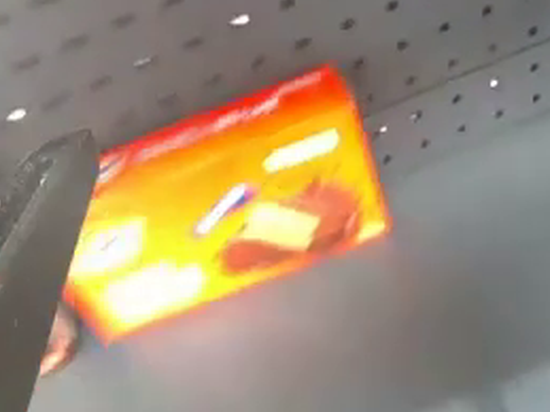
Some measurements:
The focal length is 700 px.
depth at the orange box near column 238, row 224: 0.374 m.
depth to the point at column 224, row 75: 0.359 m.
the orange box near column 238, row 224 / the point at column 487, row 149 distance: 0.165 m.
the point at column 548, row 22 distance to camera: 0.382 m.
the point at column 548, row 22 ↔ the point at column 81, row 117 distance: 0.259 m.
depth at the point at column 88, row 41: 0.330 m.
3D distance between the point at column 88, row 41 and the point at column 224, row 75: 0.069 m.
